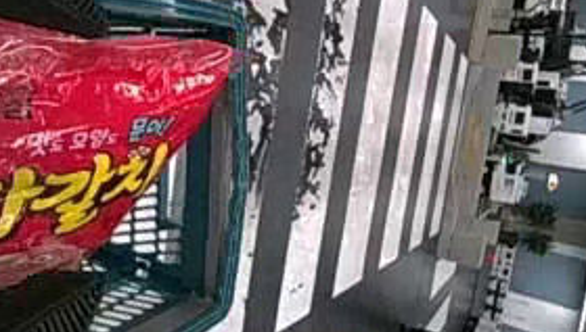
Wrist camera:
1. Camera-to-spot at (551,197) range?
12.84 m.
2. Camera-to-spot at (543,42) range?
7.83 m.
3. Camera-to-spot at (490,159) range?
8.31 m.
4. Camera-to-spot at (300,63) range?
2.15 m.
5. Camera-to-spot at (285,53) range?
2.03 m.
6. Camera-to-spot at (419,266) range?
5.33 m.
